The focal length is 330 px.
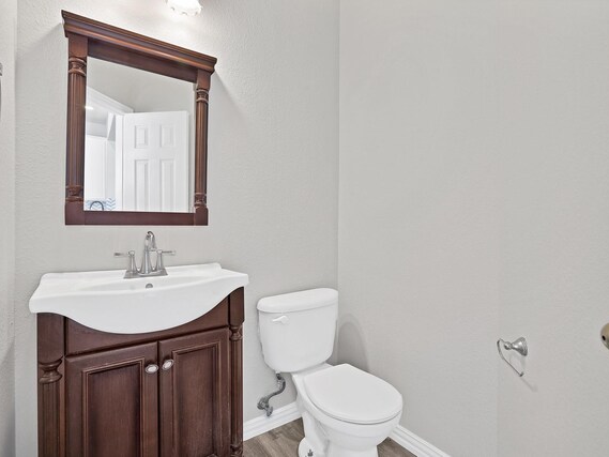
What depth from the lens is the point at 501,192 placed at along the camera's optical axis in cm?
129

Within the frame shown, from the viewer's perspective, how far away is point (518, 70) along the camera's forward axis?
120cm

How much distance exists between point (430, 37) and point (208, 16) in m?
1.08

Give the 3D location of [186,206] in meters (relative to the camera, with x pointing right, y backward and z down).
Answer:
(-0.57, -1.59, -0.11)

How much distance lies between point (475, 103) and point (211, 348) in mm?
1487

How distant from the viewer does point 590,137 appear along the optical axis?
0.94 m

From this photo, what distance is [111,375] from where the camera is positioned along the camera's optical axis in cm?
113

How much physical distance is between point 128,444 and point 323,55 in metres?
2.16

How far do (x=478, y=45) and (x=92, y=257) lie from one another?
5.99ft

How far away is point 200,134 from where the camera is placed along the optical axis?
1.60 meters

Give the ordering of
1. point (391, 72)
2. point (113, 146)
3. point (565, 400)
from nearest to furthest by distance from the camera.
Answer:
point (565, 400) < point (113, 146) < point (391, 72)

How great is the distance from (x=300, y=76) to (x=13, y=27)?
1.29m

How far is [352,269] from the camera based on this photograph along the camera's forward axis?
6.62ft

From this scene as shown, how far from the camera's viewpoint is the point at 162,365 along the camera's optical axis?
1.21 metres

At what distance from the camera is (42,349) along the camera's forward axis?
3.32 ft

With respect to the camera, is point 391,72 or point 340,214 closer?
point 391,72

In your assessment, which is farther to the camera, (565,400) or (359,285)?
(359,285)

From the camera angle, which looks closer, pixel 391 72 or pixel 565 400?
pixel 565 400

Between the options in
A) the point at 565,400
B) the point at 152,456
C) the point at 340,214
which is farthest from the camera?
the point at 340,214

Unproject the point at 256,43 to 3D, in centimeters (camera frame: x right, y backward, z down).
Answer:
(-26, -178, -99)

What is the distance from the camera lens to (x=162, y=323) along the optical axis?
3.79 feet

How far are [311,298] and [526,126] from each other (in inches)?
46.3

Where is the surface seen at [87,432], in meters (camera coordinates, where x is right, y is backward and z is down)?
(-0.72, -1.08, 0.67)
